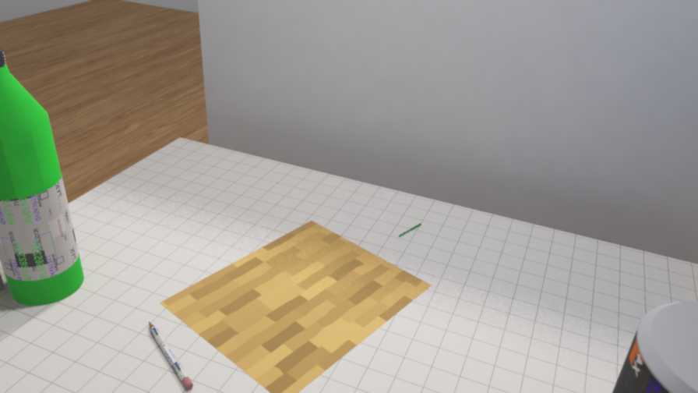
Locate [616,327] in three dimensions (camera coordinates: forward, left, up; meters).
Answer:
(0.754, -0.344, -0.169)

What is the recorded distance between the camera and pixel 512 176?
1058mm

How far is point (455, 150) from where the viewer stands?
107.8cm

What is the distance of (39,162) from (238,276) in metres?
0.286

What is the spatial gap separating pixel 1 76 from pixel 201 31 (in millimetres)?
595

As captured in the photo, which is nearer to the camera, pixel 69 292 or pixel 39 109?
pixel 39 109

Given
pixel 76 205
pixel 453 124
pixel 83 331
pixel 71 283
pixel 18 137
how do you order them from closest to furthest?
pixel 18 137 → pixel 83 331 → pixel 71 283 → pixel 76 205 → pixel 453 124

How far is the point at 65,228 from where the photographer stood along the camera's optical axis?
0.723 m

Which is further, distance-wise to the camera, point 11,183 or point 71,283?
point 71,283

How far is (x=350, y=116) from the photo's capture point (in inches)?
44.56

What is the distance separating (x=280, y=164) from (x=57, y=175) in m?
0.461

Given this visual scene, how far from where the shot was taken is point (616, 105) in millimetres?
934

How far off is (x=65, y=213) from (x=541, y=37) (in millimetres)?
739

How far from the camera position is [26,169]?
2.139 feet

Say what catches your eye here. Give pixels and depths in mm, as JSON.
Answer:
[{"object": "pencil", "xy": [171, 357], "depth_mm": 663}]

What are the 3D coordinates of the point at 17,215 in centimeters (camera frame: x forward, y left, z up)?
(67.0, 37.9, -2.2)

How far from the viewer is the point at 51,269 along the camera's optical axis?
2.363 feet

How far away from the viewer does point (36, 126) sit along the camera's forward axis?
645 millimetres
